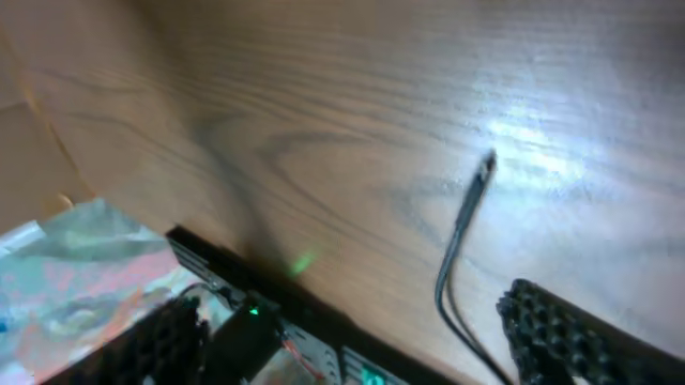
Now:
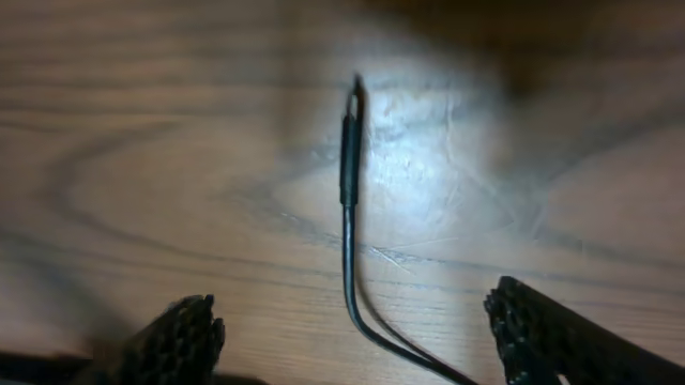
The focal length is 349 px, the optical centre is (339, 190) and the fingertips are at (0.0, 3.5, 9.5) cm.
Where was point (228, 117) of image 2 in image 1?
[398, 146]
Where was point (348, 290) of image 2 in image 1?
[439, 281]
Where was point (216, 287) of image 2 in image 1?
[346, 243]
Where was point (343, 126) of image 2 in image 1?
[472, 179]
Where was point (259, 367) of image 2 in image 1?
[351, 308]
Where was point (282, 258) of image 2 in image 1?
[400, 242]
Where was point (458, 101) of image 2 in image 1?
[559, 187]
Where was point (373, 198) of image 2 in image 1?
[478, 227]
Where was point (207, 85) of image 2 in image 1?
[392, 123]
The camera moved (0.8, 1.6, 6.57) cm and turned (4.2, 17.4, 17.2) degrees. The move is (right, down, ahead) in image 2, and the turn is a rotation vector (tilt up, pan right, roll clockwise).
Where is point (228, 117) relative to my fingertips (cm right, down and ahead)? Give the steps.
Match in image 1: (398, 146)
Lens distortion: small
Corrected for the turn = (398, 146) rotated by (-4.2, -17.4, -17.2) degrees = (281, 172)
Parallax in y = 172 - 117 = 55 px
Pixels from centre = 172 - 190 = -18 px
Depth = (focal length · move down - pixels from centre · move ahead) / parallax = (349 · 1.6 - (-18) · 6.57) / 55 = (558.4 - (-118.26)) / 55 = 676.66 / 55 = 12.3 cm
Right of the camera = (x - centre x) · depth / focal length = (228 - 339) · 12.3 / 349 = -3.9 cm
Down from the camera = (y - centre y) · depth / focal length = (117 - 190) · 12.3 / 349 = -2.6 cm
Offset = (right, down, depth) - fingertips = (-3.9, -2.6, 12.3) - (0.0, 3.5, 9.5) = (-3.9, -6.1, 2.8) cm
Between the fingers? no
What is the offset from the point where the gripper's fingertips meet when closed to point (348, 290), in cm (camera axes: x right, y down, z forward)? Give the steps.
Match in image 1: (439, 281)
Lens distortion: small
Corrected for the turn = (439, 281) rotated by (-4.2, -17.4, -17.2) degrees = (358, 286)
Parallax in x = 358 - 348 = 10 px
Pixels from centre = 358 - 339 = 19 px
Depth = (focal length · move right - pixels from centre · move ahead) / parallax = (349 · 0.8 - 19 · 6.57) / 10 = (279.2 - 124.83) / 10 = 154.37 / 10 = 15.4 cm
Right of the camera = (x - centre x) · depth / focal length = (348 - 339) · 15.4 / 349 = 0.4 cm
Down from the camera = (y - centre y) · depth / focal length = (290 - 190) · 15.4 / 349 = 4.4 cm
Offset = (right, down, depth) - fingertips = (0.4, 4.4, 15.4) - (0.0, 3.5, 9.5) = (0.4, 0.9, 5.9) cm
Between the fingers? no
